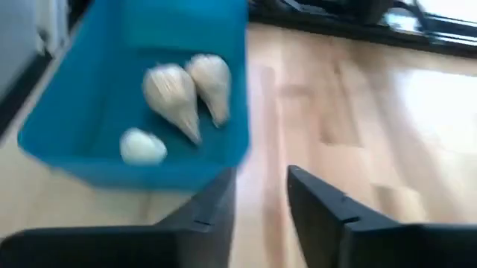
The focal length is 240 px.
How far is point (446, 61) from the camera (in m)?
0.350
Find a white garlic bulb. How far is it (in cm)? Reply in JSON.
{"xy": [207, 68], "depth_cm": 21.9}
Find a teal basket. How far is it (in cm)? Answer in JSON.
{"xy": [136, 34], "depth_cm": 25.1}
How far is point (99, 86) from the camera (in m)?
0.206
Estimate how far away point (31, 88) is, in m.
0.218
